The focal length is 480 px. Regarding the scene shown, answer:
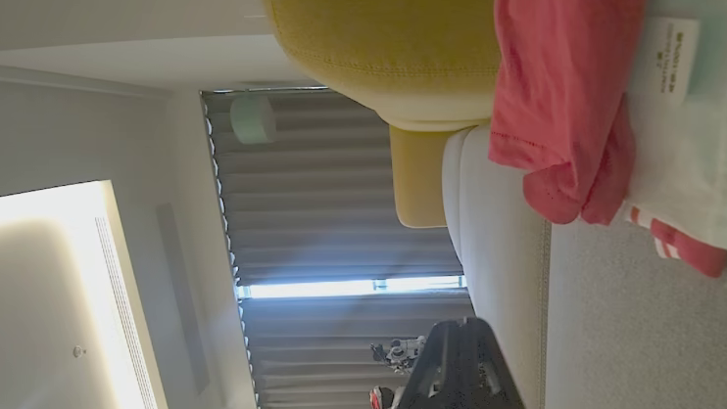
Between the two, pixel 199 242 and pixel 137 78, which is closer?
pixel 137 78

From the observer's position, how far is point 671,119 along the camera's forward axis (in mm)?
157

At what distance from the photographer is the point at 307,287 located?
4.110m

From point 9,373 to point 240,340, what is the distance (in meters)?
1.824

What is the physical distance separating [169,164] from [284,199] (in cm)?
83.3

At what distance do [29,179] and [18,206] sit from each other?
0.593 ft

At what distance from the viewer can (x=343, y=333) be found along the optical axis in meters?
4.109

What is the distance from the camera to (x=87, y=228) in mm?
3192

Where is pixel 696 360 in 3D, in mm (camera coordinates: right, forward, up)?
(134, 168, -61)

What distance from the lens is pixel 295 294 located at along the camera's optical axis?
13.529ft

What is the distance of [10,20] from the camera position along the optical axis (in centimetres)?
204.7

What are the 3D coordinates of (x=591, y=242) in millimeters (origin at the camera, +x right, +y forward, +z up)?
(142, 286, -22)

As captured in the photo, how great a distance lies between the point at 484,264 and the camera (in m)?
0.966

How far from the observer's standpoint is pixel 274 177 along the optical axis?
4028 mm

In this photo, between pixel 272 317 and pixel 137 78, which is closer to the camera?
pixel 137 78

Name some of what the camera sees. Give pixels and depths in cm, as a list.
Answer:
- garment [672,71]: 15.2 cm

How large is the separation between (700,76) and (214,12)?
199.5 centimetres

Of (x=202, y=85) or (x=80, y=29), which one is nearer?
(x=80, y=29)
